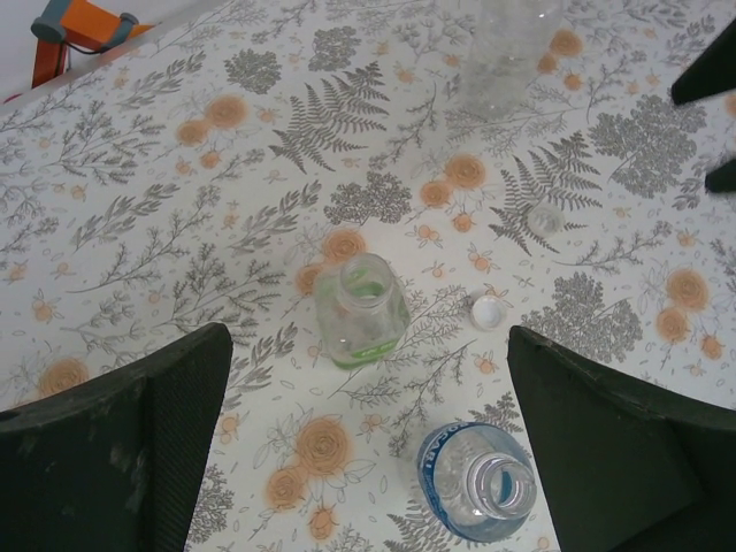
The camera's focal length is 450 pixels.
Could you tell me how far to the left or right the blue label is from the fingers?
=> right: 0.037 m
Could you tell me how far to the left or right the green bottle is from the fingers?
=> left: 0.005 m
what is distance of the blue label to the camera
=> 0.259 m
How far ahead of the fingertips is the green bottle, measured along the gripper's pointing direction?
=> 0.069 m
